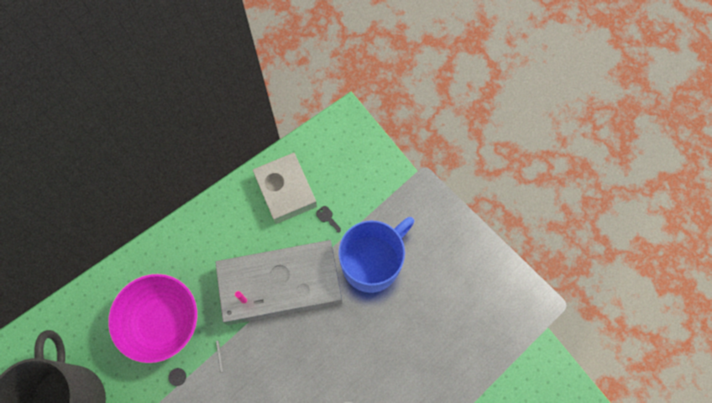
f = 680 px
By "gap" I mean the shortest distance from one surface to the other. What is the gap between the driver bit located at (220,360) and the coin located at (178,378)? about 42 mm
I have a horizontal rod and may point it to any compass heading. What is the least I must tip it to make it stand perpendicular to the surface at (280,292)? about 90°
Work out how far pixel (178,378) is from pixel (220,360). about 55 mm
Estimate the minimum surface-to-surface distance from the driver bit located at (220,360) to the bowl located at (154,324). about 33 mm
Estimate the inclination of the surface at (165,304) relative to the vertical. about 88°
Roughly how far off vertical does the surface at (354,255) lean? about 90°
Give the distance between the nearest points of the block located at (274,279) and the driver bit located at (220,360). about 21 mm
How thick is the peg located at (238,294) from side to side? about 8 mm
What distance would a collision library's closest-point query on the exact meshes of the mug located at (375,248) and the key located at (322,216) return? about 21 mm
